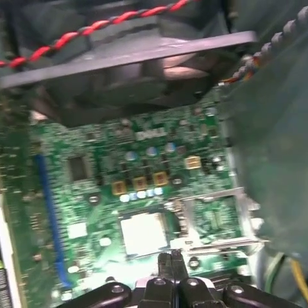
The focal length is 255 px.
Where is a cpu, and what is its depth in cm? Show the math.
Pixel: (144, 233)
Endpoints: (123, 238), (164, 229)
Apparent size = √((164 - 123)² + (238 - 229)²) = 42 px
Real size ≈ 3.6 cm
Distance = focal length × real size / apparent size = 255 × 3.6 / 42 = 21.9 cm
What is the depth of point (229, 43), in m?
0.09
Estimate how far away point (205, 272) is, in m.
0.22
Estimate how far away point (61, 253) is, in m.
0.21
